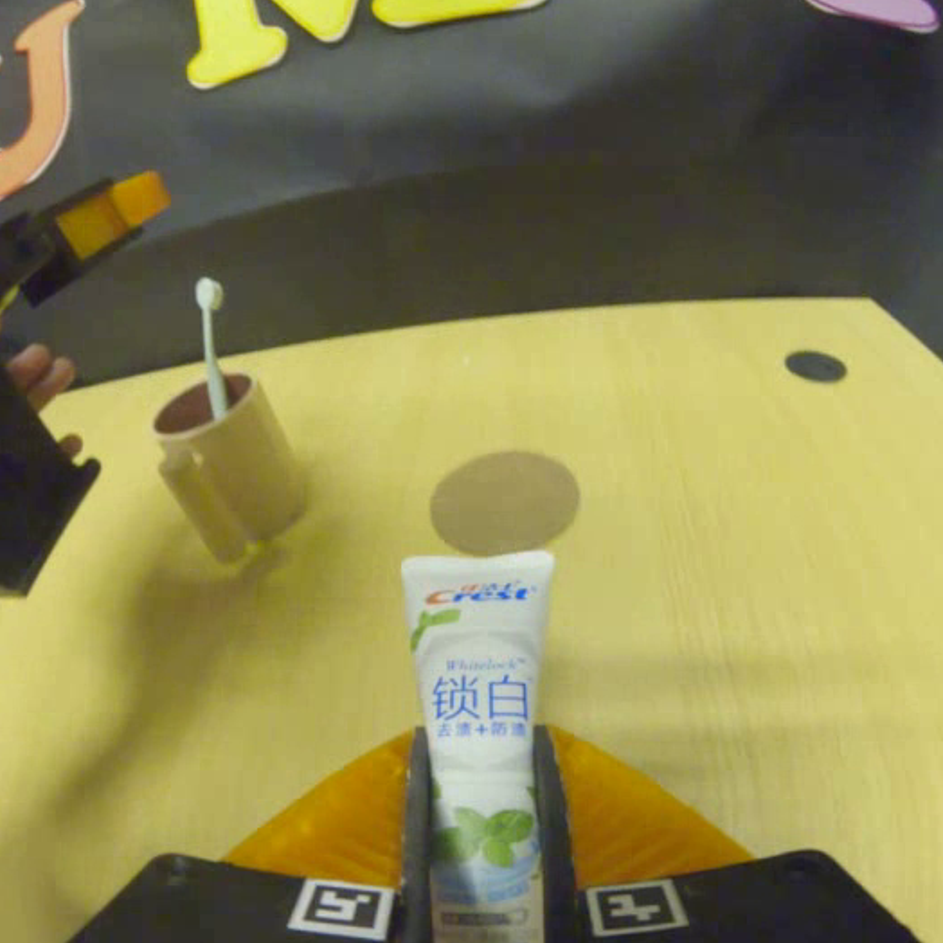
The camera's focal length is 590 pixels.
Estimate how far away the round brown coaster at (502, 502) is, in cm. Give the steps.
True size ~ 9.8 cm
Opposite edges: (429, 512), (580, 492)
Apparent size = sqrt((580 - 429)**2 + (512 - 492)**2) = 152 px
Distance = focal length * true size / apparent size = 590 * 9.8 / 152 = 38.0 cm
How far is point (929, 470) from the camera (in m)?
0.33
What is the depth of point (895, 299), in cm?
49.8
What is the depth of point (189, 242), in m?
0.51
